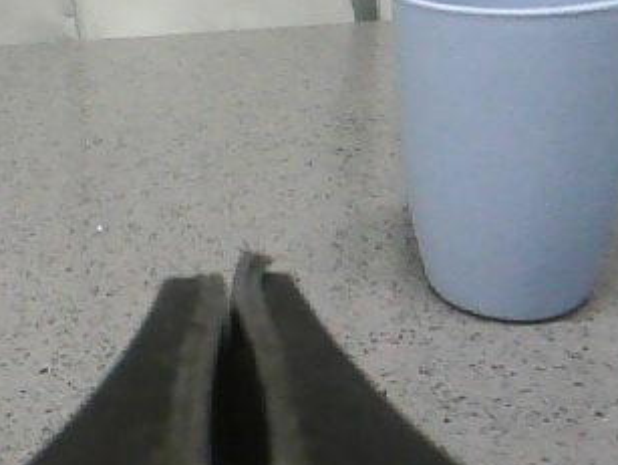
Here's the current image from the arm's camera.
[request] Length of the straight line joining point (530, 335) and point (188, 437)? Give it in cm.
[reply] 25.0 centimetres
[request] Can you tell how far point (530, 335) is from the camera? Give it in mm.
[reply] 320 millimetres
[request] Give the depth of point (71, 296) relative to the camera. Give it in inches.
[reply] 13.7 inches
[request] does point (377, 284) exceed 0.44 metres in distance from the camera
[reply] No
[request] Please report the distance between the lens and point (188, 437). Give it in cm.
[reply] 8.3 centimetres
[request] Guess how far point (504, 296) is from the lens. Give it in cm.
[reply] 32.0 centimetres
